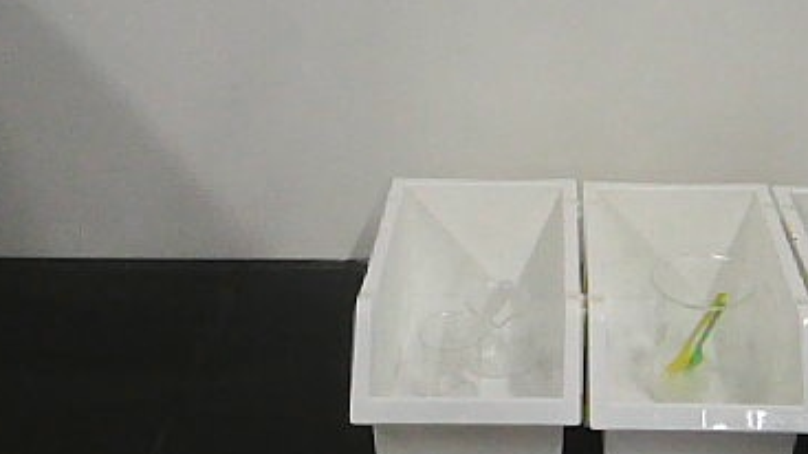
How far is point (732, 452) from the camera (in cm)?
74.6
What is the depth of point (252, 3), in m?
0.90
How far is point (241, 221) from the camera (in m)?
0.99
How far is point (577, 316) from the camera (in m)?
0.74
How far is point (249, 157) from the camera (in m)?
0.96
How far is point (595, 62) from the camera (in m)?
0.92
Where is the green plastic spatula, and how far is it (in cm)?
(694, 351), 82.2 cm
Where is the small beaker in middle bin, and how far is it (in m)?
(683, 285), 0.903 m
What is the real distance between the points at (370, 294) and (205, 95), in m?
0.29
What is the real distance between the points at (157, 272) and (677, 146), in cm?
48.9
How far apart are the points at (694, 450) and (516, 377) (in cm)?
16.1
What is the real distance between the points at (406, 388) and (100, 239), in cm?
36.7
